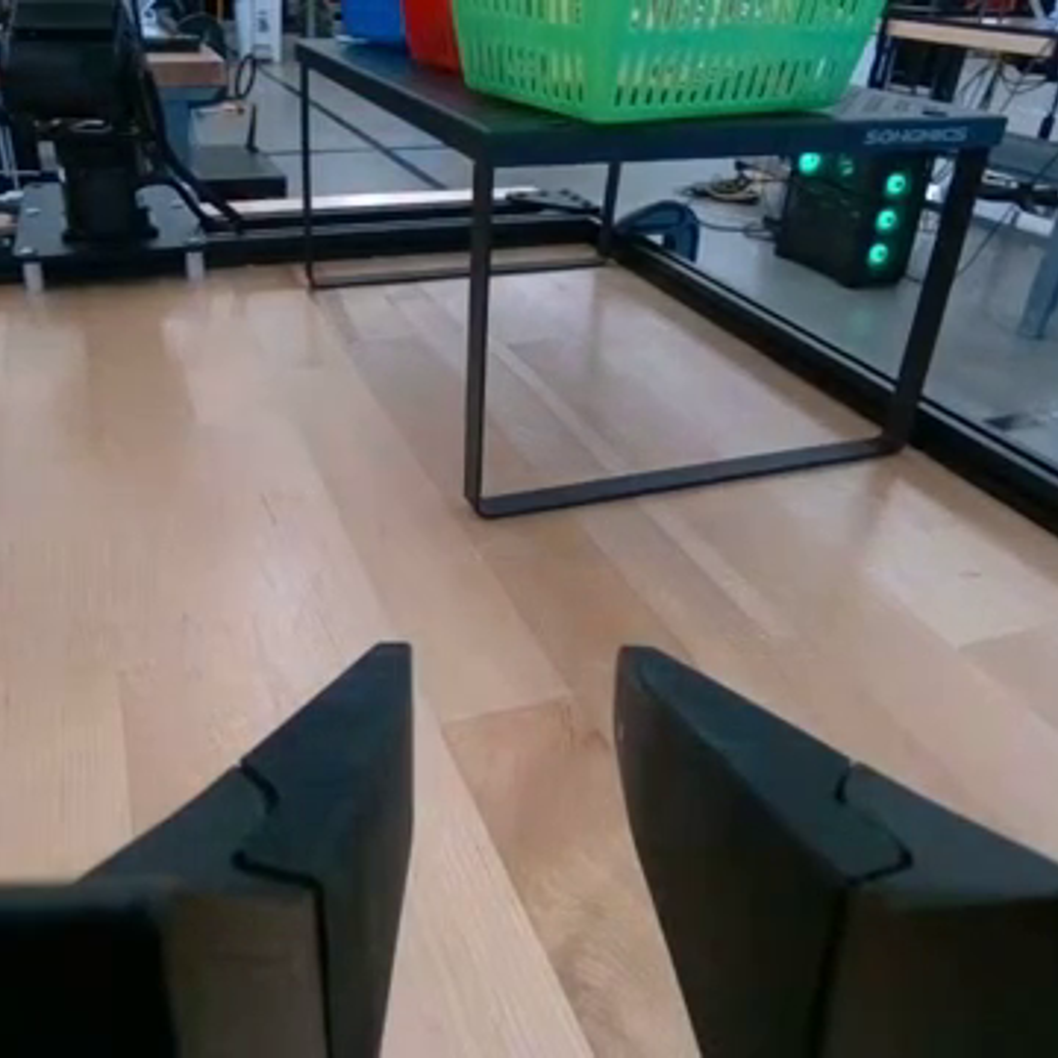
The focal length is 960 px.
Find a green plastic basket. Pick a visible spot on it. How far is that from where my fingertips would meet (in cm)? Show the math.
Where the fingertips would meet: pixel (529, 689), depth ≈ 10.9 cm
Green plastic basket: pixel (606, 60), depth ≈ 32.1 cm
Forward = object depth - fingertip depth = 32.1 - 10.9 = 21.2 cm
Right of the fingertips ≈ 4.7 cm
Down from the fingertips ≈ -17.6 cm
Straight-line distance = √(forward² + right² + down²) = √(21.2² + 4.7² + (-17.6)²) = 28.0 cm
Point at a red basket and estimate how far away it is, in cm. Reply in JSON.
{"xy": [424, 42], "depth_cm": 47.0}
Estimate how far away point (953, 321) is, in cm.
312.0
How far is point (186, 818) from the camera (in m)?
0.07
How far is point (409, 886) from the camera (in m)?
0.25
